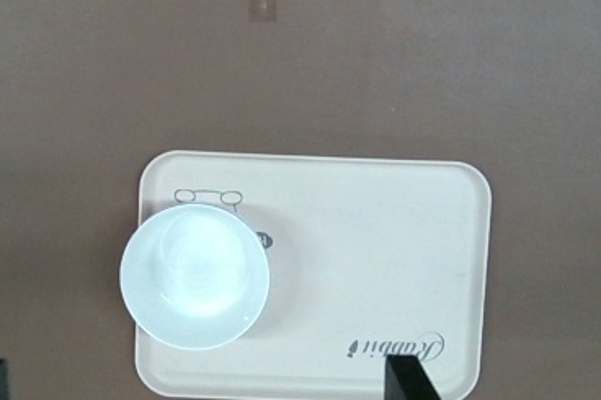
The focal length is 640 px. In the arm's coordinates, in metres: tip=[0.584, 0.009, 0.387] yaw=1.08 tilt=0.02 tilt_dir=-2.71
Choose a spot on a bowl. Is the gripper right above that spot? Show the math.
Bowl: pixel (196, 280)
Where the gripper would land: (234, 165)
Offset right in the picture ≈ -0.034 m
Offset up in the picture ≈ -0.096 m
Picture right, in the arm's axes = (cos(yaw), sin(yaw)) = (cos(1.08), sin(1.08)) = (0.471, 0.882)
Picture up, in the arm's axes = (-sin(yaw), cos(yaw)) = (-0.882, 0.471)
Move = offset right × picture right + offset up × picture up = -0.034 × (0.471, 0.882) + (-0.096) × (-0.882, 0.471) = (0.069, -0.075) m
New position = tip + move = (0.584, 0.009) + (0.069, -0.075) = (0.653, -0.066) m
Distance to move = √(0.069² + (-0.075)²) = 0.102 m
Lined up (within 0.02 m)? 0.102 ≥ 0.02, so no
